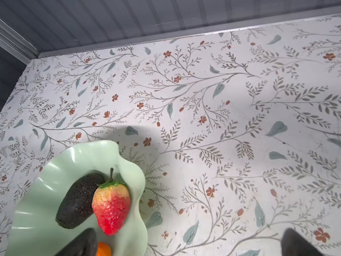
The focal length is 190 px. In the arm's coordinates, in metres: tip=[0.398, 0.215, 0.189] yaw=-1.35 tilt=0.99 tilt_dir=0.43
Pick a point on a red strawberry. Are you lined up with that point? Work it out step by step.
Red strawberry: pixel (111, 206)
Going straight down, the gripper lands at: (228, 238)
Offset right in the image: about -0.152 m
Offset up in the image: about 0.038 m
Image right, in the arm's axes = (cos(yaw), sin(yaw)) = (cos(-1.35), sin(-1.35)) = (0.219, -0.976)
Image up, in the arm's axes = (-sin(yaw), cos(yaw)) = (0.976, 0.219)
Move = offset right * image right + offset up * image up = -0.152 * (0.219, -0.976) + 0.038 * (0.976, 0.219) = (0.004, 0.157) m
Goal = tip + move = (0.398, 0.215) + (0.004, 0.157) = (0.402, 0.372) m
Distance to move = sqrt(0.004^2 + 0.157^2) = 0.157 m
Lined up (within 0.02 m)? 0.157 >= 0.02, so no
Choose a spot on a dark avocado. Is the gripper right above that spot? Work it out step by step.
Dark avocado: pixel (80, 201)
Going straight down, the gripper lands at: (228, 238)
Offset right in the image: about -0.209 m
Offset up in the image: about 0.048 m
Image right, in the arm's axes = (cos(yaw), sin(yaw)) = (cos(-1.35), sin(-1.35)) = (0.219, -0.976)
Image up, in the arm's axes = (-sin(yaw), cos(yaw)) = (0.976, 0.219)
Move = offset right * image right + offset up * image up = -0.209 * (0.219, -0.976) + 0.048 * (0.976, 0.219) = (0.001, 0.214) m
Goal = tip + move = (0.398, 0.215) + (0.001, 0.214) = (0.399, 0.429) m
Distance to move = sqrt(0.001^2 + 0.214^2) = 0.214 m
Lined up (within 0.02 m)? 0.214 >= 0.02, so no
